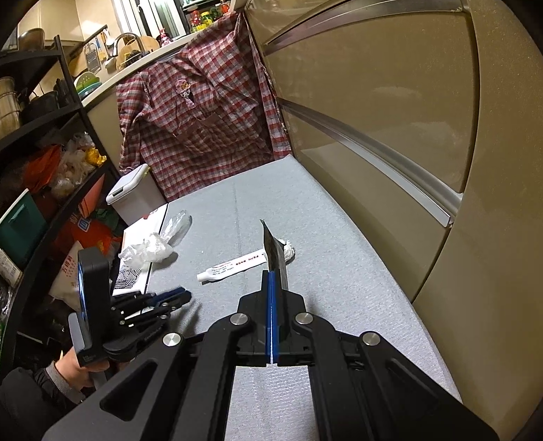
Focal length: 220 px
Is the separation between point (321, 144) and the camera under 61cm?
Yes.
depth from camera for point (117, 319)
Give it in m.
0.182
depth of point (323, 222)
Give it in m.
0.350
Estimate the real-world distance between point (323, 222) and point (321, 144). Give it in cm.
16.0
